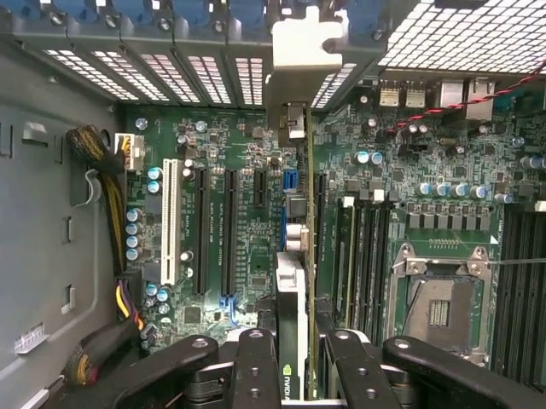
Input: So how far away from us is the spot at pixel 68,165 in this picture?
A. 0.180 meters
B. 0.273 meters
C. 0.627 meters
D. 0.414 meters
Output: A.
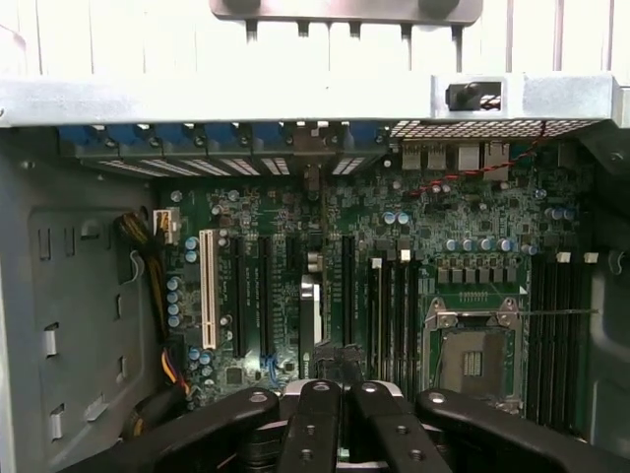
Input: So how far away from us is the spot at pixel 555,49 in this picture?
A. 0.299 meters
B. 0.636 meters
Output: A.
